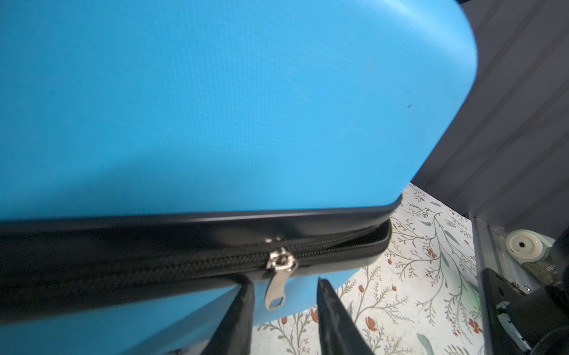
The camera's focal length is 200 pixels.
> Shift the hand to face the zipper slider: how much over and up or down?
Right 0 centimetres, up 2 centimetres.
